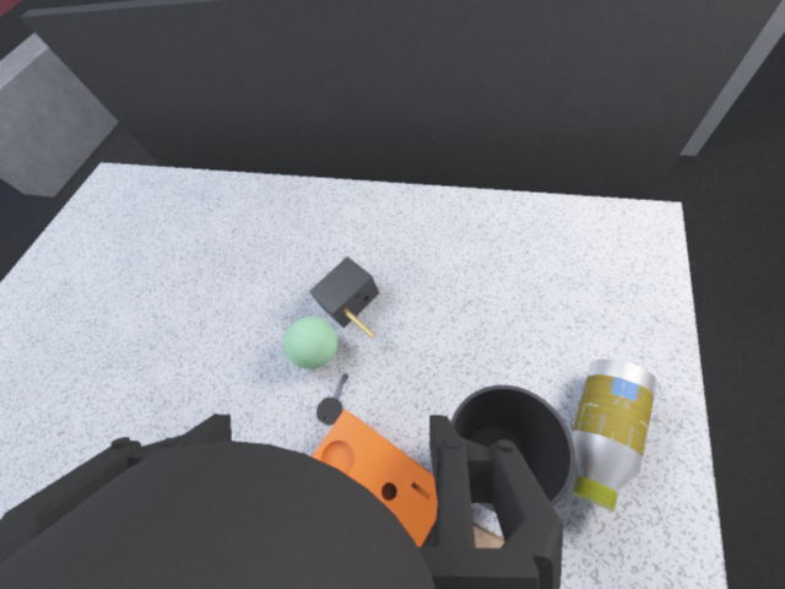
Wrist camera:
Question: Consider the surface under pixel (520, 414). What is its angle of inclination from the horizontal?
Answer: 83 degrees

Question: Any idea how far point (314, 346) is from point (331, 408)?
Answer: 2.8 in

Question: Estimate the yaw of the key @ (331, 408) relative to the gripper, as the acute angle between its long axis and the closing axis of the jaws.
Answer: 77 degrees

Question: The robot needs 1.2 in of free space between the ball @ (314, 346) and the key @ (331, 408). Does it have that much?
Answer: no

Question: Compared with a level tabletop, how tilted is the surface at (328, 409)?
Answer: 1 degree

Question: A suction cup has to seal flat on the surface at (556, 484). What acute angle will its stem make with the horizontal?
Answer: 8 degrees

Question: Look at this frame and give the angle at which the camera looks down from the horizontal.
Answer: 60 degrees

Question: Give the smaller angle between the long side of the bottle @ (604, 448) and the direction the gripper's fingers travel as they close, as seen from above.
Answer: 64 degrees

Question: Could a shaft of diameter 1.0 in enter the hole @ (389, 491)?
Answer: no

